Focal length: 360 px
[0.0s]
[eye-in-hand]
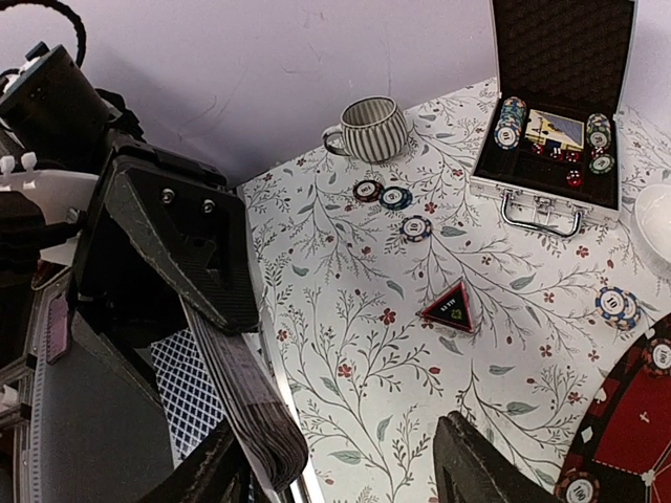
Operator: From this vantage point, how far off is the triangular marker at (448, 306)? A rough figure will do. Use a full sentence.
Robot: Measured from the camera, the triangular marker at (448, 306) is 0.37 meters away.
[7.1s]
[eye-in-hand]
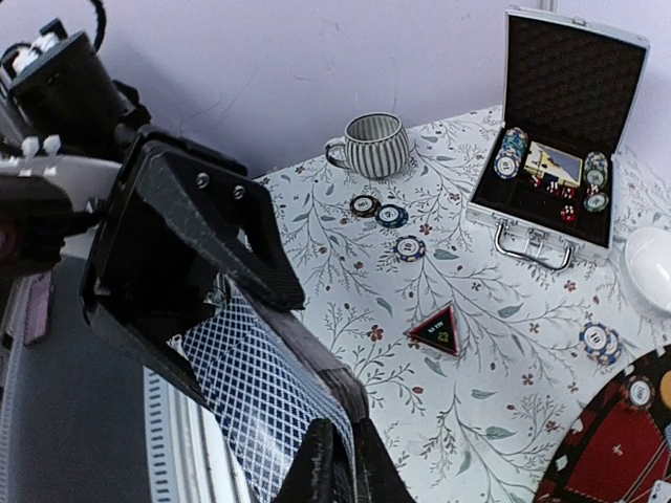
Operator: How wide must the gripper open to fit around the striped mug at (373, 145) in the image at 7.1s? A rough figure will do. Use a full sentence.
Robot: In reality, the striped mug at (373, 145) in the image at 7.1s is 0.13 meters wide.
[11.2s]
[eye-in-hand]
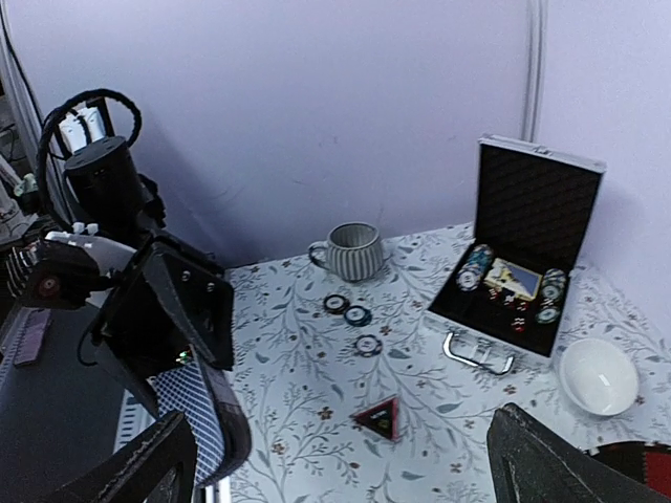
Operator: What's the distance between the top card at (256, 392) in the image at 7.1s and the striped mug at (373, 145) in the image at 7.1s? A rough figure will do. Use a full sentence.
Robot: The direct distance between the top card at (256, 392) in the image at 7.1s and the striped mug at (373, 145) in the image at 7.1s works out to 0.43 meters.
